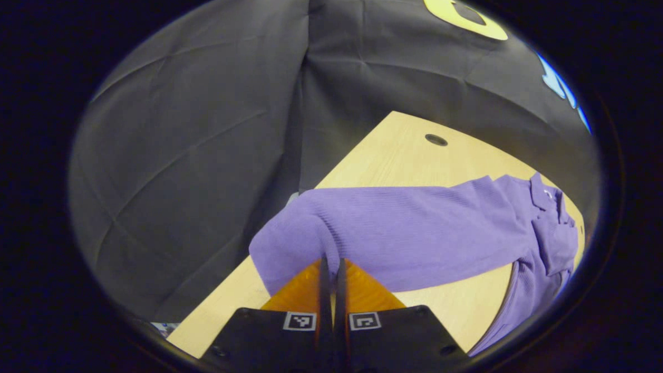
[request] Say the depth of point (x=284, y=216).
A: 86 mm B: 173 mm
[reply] B: 173 mm
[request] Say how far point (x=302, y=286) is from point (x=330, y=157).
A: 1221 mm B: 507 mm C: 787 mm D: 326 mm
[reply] C: 787 mm
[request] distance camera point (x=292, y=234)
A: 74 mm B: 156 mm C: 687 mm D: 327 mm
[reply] B: 156 mm
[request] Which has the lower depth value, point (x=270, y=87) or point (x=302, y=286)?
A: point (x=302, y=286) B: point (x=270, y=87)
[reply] A: point (x=302, y=286)
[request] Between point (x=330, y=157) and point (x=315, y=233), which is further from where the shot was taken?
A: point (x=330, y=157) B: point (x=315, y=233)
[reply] A: point (x=330, y=157)
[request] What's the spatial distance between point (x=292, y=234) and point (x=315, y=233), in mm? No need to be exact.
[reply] 22 mm.
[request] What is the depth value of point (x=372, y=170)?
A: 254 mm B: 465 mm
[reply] A: 254 mm
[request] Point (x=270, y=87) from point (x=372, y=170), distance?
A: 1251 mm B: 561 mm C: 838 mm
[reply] B: 561 mm
